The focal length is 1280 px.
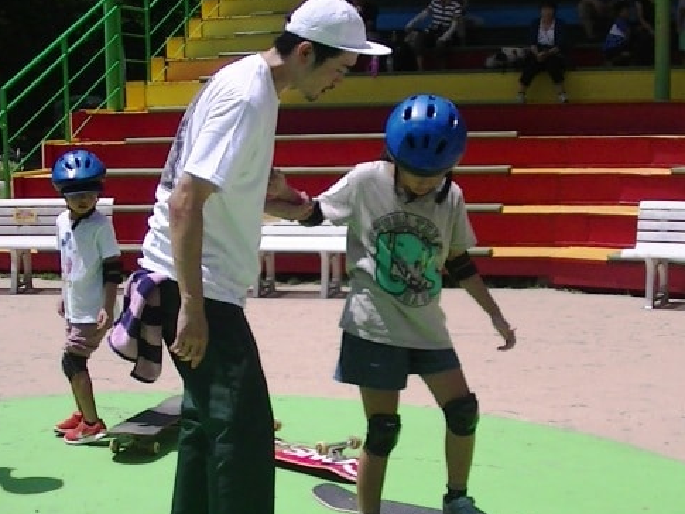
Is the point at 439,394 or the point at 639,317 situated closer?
the point at 439,394

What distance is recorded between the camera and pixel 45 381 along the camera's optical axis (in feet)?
26.3

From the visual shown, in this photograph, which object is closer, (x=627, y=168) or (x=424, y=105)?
(x=424, y=105)

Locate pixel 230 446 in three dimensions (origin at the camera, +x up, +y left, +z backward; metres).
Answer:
(-0.61, 0.36, -4.11)

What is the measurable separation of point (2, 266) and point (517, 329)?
6.20 meters

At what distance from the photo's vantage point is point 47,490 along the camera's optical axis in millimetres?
5601

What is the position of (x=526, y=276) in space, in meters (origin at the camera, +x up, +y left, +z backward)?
(-0.18, -1.75, -12.23)

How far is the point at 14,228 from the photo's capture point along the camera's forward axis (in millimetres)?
12560

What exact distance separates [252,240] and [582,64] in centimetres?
1258

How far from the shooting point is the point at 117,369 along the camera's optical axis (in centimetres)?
846

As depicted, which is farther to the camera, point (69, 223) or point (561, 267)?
point (561, 267)

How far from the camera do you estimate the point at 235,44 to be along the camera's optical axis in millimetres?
17760

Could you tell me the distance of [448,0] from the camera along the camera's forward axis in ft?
54.3

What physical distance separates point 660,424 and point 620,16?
31.6ft

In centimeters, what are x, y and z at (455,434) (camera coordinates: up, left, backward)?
(-65, -41, -469)

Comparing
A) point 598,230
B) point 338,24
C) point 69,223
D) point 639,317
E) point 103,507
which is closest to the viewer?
point 338,24

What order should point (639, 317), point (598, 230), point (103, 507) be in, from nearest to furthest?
point (103, 507), point (639, 317), point (598, 230)

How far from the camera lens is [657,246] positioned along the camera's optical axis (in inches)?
433

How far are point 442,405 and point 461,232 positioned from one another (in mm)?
649

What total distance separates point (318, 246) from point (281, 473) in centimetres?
585

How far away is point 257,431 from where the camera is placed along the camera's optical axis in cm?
414

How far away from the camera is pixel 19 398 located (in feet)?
24.6

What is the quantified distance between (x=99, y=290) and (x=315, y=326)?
12.6ft
